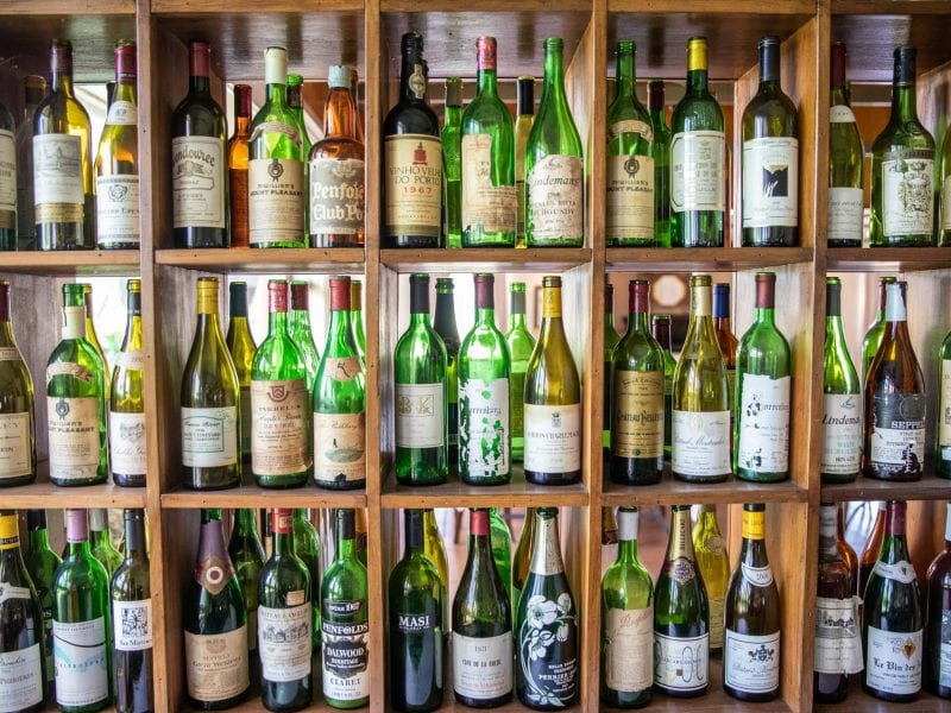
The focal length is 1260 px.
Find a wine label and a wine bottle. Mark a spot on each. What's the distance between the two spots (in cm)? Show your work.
Wine label: at (413, 184), depth ≈ 178.1 cm
Wine bottle: at (413, 158), depth ≈ 178.1 cm
Difference across the image ≈ 3.7 cm
Depth difference = 178.1 − 178.1 = 0.0 cm
Straight-line distance = √(difference across the image² + depth difference²) = √(3.7² + 0.0²) = 3.7 cm
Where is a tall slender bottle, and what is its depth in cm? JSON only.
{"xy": [489, 161], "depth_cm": 180.6}
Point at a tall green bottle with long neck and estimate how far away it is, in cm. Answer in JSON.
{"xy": [420, 396], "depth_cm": 181.5}
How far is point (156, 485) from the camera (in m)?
1.777
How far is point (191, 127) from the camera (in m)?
1.805
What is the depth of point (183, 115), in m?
1.813
